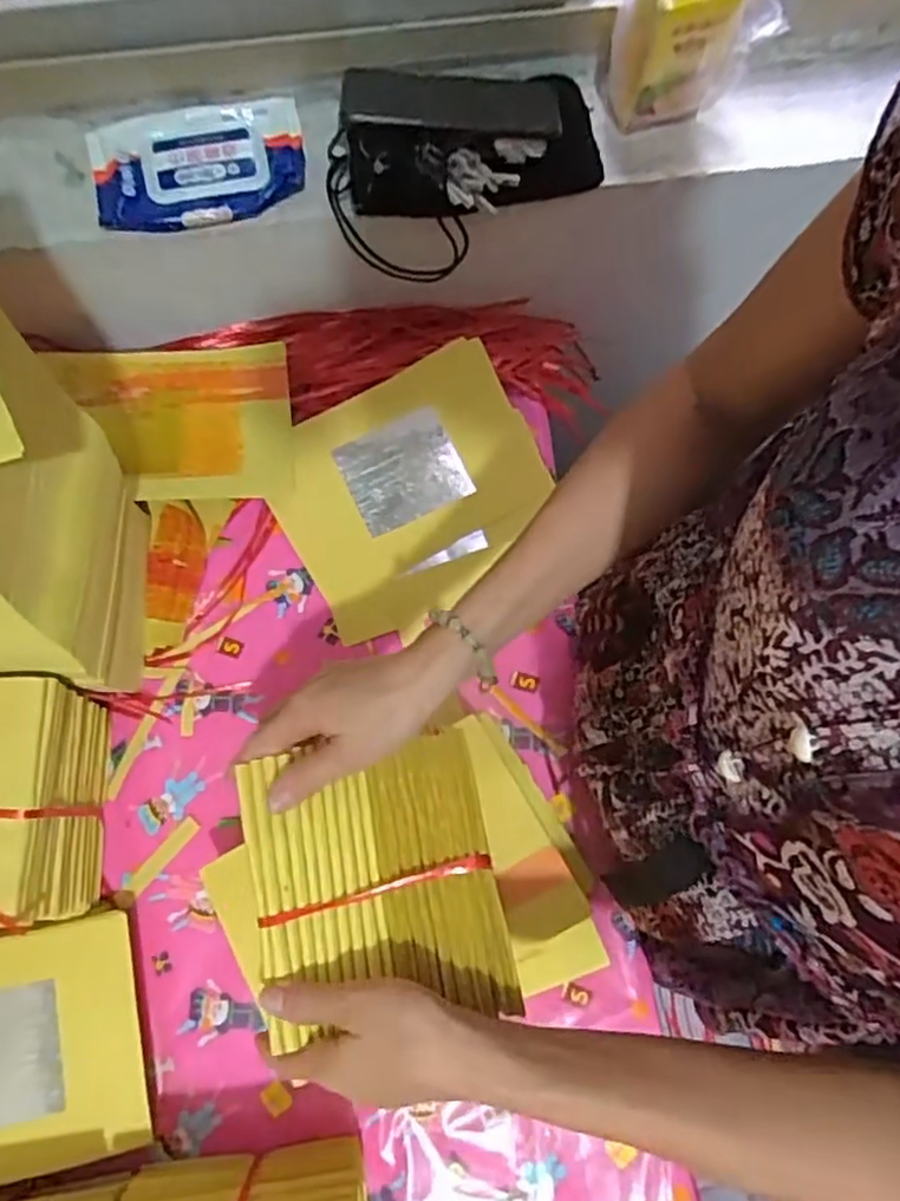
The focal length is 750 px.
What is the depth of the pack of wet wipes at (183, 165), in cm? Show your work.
Edges: (93, 181), (304, 147)
Physical span: about 17.4 cm
Span in the image = sqrt((304 - 93)^2 + (181 - 147)^2) = 214 px
Depth = focal length * physical span / span in the image = 750 * 17.4 / 214 = 61.0 cm
